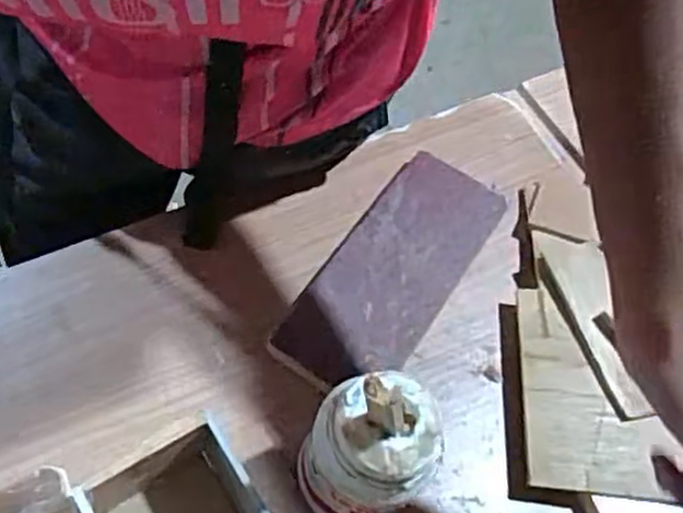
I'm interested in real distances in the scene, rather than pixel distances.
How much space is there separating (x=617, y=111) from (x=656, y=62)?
29mm

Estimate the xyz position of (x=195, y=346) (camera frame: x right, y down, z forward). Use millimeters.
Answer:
(-115, 70, 580)

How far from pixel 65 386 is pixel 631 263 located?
0.390 m

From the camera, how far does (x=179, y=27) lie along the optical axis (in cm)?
36.1

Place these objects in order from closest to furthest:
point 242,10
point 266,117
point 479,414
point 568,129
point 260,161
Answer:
point 242,10
point 266,117
point 479,414
point 260,161
point 568,129

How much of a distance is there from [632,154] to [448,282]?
24.2 cm

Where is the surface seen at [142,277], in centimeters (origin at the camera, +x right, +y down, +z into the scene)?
(-16.4, 1.7, 60.2)

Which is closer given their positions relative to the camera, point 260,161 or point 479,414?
point 479,414

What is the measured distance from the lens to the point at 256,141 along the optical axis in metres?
0.563

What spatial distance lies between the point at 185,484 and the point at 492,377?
0.845ft

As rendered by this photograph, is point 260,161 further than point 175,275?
Yes

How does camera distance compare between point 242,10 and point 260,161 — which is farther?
point 260,161

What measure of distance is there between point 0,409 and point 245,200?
0.882ft

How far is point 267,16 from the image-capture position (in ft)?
1.166

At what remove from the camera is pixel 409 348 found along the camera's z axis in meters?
0.599

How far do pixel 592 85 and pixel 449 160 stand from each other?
0.283 metres

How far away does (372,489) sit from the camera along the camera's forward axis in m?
0.451

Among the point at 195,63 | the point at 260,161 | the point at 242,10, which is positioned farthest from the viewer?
the point at 260,161

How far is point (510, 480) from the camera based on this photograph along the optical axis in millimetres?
580

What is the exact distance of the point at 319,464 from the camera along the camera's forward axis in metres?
0.470

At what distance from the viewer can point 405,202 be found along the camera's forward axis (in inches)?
26.18

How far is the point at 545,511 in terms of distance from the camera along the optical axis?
0.571 metres

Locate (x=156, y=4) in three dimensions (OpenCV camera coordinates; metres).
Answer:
(-0.084, -0.115, 0.334)
